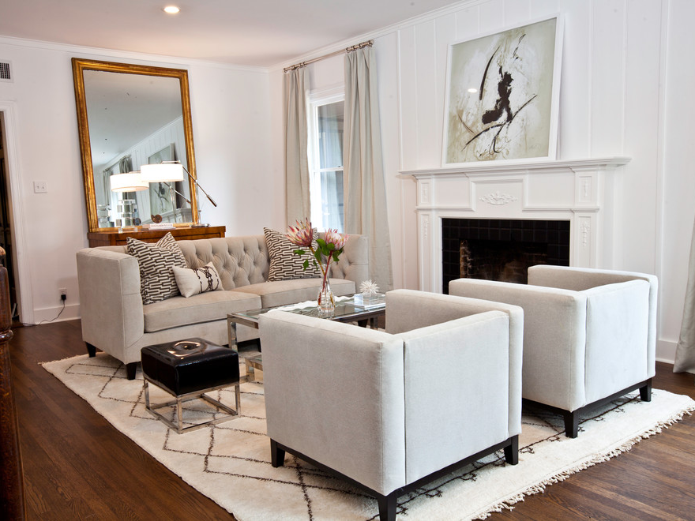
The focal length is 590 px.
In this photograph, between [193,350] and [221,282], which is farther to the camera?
[221,282]

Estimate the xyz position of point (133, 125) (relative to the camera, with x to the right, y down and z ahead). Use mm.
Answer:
(-2250, -1426, 6203)

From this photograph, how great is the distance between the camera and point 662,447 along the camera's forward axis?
2648 millimetres

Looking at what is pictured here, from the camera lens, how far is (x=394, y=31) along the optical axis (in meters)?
5.57

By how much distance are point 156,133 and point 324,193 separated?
1946 millimetres

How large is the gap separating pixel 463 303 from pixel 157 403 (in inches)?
75.5

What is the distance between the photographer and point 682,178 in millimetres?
3749

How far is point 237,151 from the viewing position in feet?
22.9

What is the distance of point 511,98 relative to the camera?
15.2ft

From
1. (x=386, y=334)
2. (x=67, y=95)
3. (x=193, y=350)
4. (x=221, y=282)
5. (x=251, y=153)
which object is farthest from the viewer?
(x=251, y=153)

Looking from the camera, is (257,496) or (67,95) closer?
(257,496)

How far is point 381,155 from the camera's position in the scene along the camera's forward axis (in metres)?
5.82

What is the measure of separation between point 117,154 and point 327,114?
7.48 ft

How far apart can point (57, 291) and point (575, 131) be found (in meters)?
4.93

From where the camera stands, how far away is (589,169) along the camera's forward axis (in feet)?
13.4

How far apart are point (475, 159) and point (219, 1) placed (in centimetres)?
242

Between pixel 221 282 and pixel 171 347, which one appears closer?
pixel 171 347

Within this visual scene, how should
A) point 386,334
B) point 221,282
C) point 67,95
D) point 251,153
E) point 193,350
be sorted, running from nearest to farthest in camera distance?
point 386,334 → point 193,350 → point 221,282 → point 67,95 → point 251,153

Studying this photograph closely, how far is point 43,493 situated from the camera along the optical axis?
2.37 metres

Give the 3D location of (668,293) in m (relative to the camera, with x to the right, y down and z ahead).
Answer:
(2.08, 0.21, 3.88)

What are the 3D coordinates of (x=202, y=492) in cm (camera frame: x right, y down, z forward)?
(-57, 91, 233)

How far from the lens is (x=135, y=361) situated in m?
3.80

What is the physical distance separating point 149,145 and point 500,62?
371 centimetres
